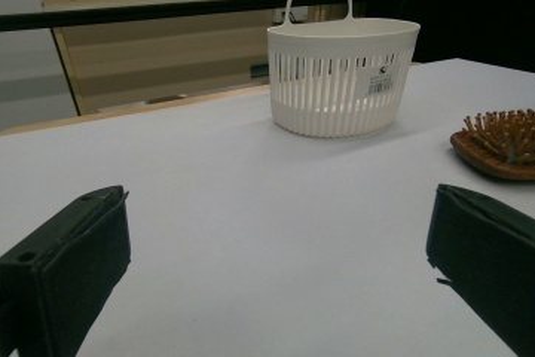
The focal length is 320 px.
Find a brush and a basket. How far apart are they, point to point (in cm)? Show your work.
Brush: at (506, 142), depth ≈ 25.6 cm
Basket: at (339, 61), depth ≈ 29.2 cm
Offset in the image plane ≈ 14.5 cm
Depth offset = 29.2 - 25.6 = 3.6 cm
Total distance = sqrt(offset in the image plane^2 + depth offset^2) = sqrt(14.5^2 + 3.6^2) = 14.9 cm
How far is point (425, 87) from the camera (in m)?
0.483
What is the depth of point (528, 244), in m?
0.064
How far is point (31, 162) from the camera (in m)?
0.323
